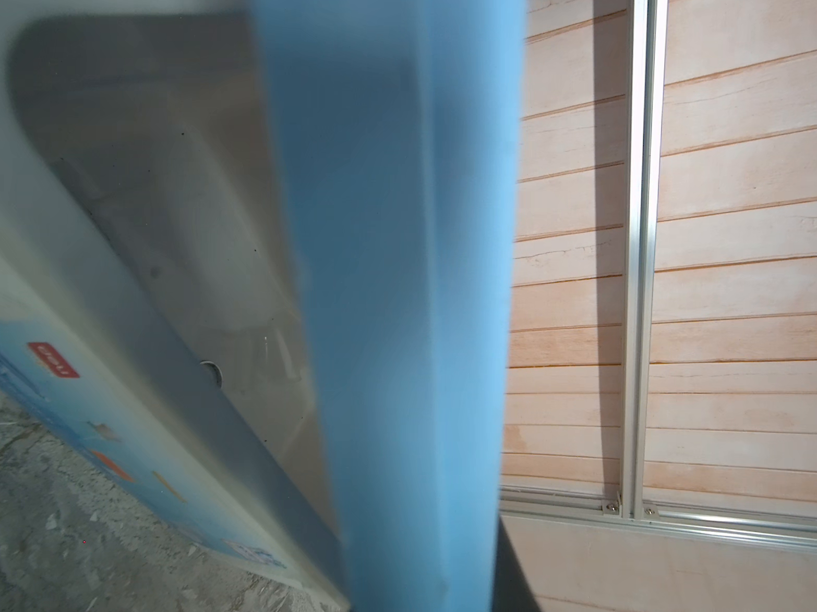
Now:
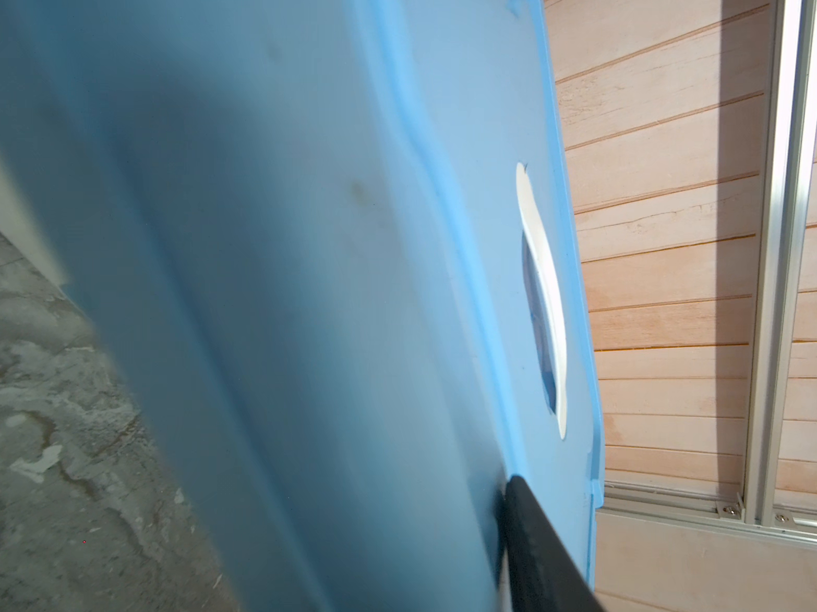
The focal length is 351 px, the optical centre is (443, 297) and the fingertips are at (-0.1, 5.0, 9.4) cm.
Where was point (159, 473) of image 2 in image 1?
[30, 500]
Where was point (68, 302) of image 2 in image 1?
out of view
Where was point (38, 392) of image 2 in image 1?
out of view
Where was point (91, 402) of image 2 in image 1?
out of view
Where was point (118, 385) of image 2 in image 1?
out of view
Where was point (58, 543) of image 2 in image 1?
out of view
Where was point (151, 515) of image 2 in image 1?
[18, 542]
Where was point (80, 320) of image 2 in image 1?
out of view
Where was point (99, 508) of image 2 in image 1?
out of view
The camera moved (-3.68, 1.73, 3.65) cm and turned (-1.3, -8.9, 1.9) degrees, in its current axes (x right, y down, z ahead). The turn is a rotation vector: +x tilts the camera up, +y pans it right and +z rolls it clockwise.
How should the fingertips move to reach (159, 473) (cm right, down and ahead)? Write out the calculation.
Match in image 1: (30, 500)
Lens distortion: small, but non-square pixels can throw off triangulation
Depth by eye ≈ 17.9 cm
Right of the camera ≈ -14.5 cm
Down from the camera ≈ 8.4 cm
Offset = (right, down, depth) - fingertips = (-14.5, 8.4, 17.9) - (-0.1, 5.0, 9.4) = (-14.4, 3.4, 8.5) cm
Would the fingertips close on that exact spot? no
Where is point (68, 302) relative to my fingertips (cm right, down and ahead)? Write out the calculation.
Match in image 1: out of view, so can't triangulate
Depth by eye ≈ 15.5 cm
Right of the camera = (x - centre x) · depth / focal length = (68 - 443) · 15.5 / 351 = -16.6 cm
Down from the camera = (y - centre y) · depth / focal length = (302 - 297) · 15.5 / 351 = 0.2 cm
Offset = (right, down, depth) - fingertips = (-16.6, 0.2, 15.5) - (-0.1, 5.0, 9.4) = (-16.5, -4.8, 6.1) cm
Would the fingertips close on that exact spot? no
